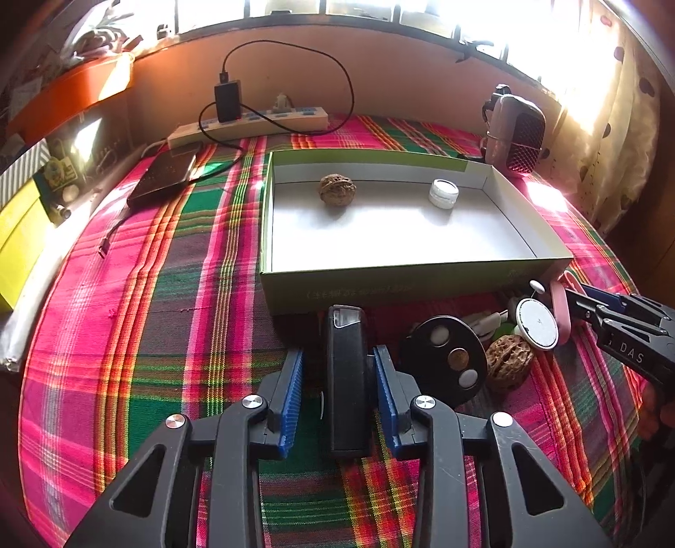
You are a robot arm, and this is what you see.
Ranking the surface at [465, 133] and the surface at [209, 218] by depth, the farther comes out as the surface at [465, 133].
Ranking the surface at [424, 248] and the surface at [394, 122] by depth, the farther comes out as the surface at [394, 122].
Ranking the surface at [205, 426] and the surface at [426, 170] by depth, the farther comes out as the surface at [426, 170].
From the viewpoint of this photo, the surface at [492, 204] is 24.2 centimetres away.
